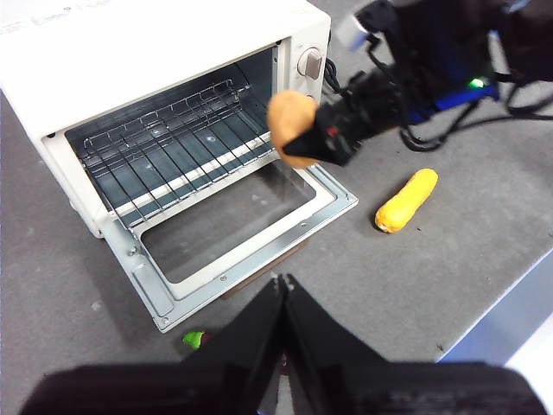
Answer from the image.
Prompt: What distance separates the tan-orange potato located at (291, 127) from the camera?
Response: Looks like 407 mm.

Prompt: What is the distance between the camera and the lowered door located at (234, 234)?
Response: That's 529 mm.

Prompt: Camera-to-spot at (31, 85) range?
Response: Roughly 380 mm.

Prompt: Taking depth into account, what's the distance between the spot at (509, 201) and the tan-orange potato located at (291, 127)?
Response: Around 370 mm.

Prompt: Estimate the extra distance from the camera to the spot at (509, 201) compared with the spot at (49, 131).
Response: The spot at (509, 201) sits 226 mm further back.

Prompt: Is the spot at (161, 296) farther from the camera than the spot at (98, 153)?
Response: no

